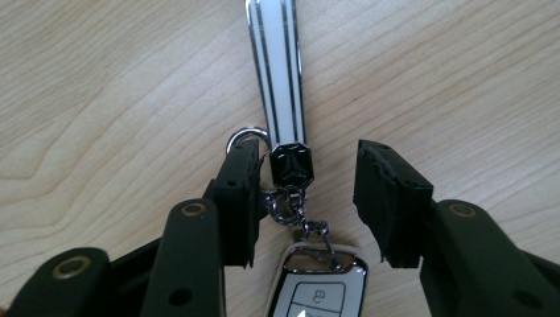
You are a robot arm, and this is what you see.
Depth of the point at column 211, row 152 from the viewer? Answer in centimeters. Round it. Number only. 13
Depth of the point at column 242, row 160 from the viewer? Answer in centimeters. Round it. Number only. 9
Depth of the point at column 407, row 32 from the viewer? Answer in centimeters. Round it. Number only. 11
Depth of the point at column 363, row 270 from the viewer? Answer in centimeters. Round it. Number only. 12
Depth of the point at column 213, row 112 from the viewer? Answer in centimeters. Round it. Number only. 12
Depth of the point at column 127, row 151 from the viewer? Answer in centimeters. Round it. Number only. 13
